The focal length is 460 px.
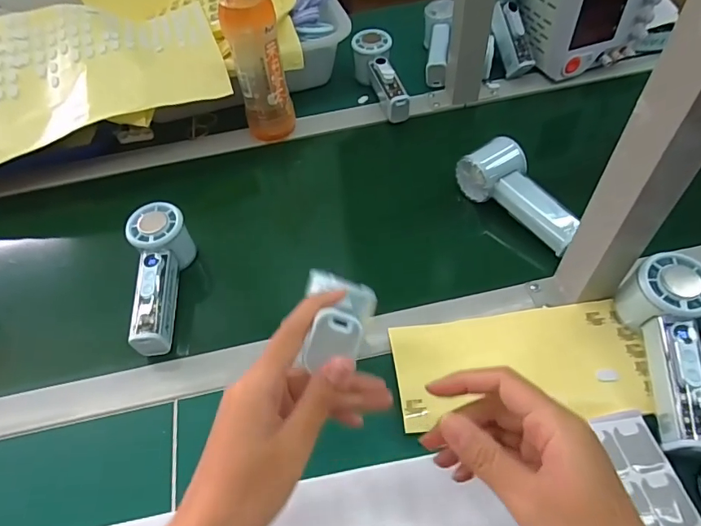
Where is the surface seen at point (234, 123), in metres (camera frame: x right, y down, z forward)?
(-0.168, -0.200, 0.656)

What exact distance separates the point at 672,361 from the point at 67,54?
2.412 feet

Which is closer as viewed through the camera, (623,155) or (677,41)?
(677,41)

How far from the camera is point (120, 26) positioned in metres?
0.62

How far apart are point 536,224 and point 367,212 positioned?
64.1cm

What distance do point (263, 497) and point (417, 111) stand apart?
558mm

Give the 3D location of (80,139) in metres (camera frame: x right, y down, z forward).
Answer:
(-0.366, -0.167, 0.612)

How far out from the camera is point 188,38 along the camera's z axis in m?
0.62

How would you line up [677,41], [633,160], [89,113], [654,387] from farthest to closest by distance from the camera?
[89,113]
[654,387]
[633,160]
[677,41]

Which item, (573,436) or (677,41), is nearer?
(573,436)

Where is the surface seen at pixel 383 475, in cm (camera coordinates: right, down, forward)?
(2.5, 16.0, 34.8)

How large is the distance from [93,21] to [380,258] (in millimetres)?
718

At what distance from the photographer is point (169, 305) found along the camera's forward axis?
45.4 centimetres

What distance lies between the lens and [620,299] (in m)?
0.42

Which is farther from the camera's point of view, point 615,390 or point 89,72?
point 89,72

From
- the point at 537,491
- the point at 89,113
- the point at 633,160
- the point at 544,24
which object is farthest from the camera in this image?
the point at 544,24

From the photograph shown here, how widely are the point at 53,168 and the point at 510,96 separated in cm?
63.9

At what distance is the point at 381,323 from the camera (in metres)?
0.43

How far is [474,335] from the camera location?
0.45m

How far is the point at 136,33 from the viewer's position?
0.61 m

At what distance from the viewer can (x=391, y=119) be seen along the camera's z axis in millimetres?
626

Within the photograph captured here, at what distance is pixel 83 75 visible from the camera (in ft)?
1.86

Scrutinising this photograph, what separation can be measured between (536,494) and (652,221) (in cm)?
23.9
